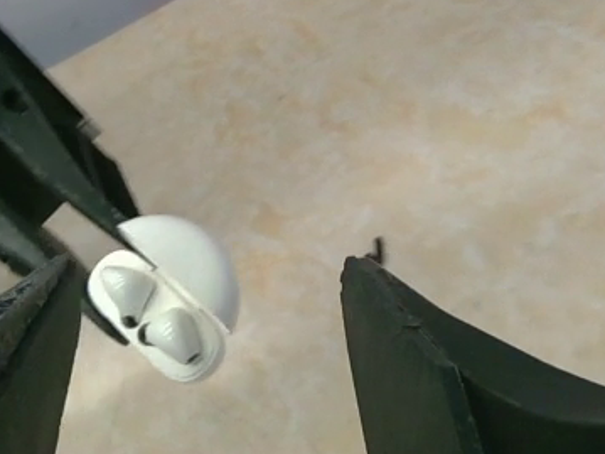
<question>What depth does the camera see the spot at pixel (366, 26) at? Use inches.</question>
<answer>25.7in</answer>
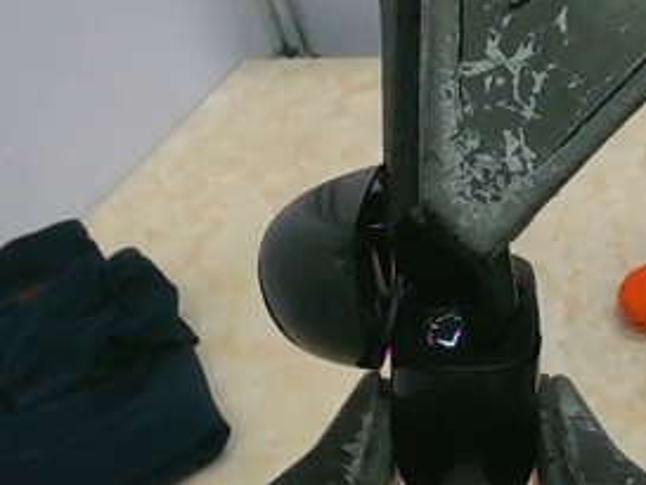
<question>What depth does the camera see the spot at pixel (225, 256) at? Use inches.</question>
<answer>27.6in</answer>
